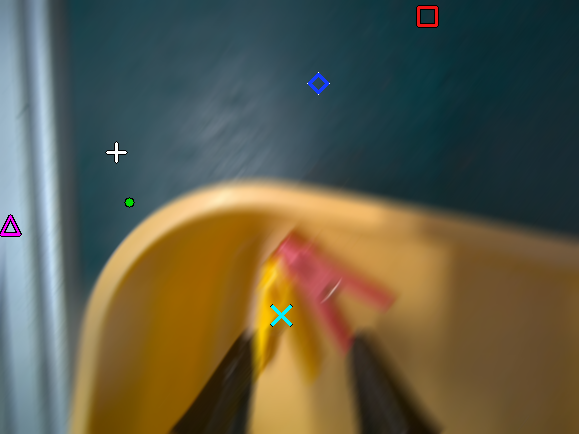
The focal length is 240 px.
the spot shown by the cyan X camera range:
0.127 meters
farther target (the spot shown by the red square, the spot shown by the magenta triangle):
the spot shown by the magenta triangle
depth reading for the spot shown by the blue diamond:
0.121 meters
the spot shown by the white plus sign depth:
0.138 meters
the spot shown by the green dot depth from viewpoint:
0.138 meters
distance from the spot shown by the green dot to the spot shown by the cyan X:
0.103 meters
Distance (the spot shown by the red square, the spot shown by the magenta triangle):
0.255 meters
